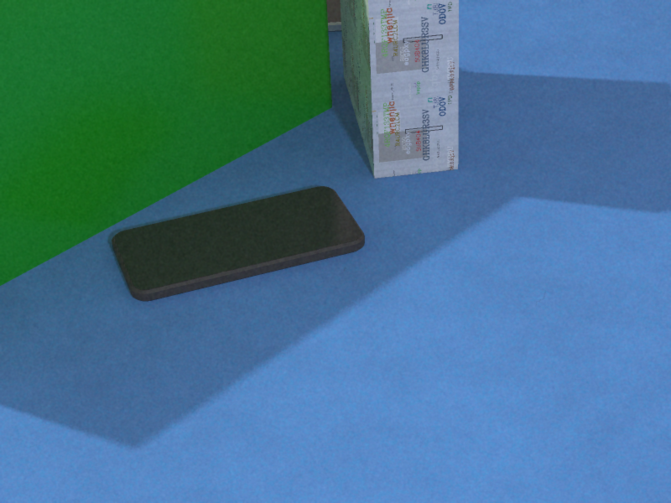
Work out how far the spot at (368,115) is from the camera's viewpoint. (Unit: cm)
Close to 93.1 centimetres.
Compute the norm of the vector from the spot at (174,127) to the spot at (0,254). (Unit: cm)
Close to 14.2 centimetres.
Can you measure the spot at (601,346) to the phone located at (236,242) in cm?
About 23.2 centimetres.
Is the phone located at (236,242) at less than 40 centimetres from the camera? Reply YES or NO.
NO
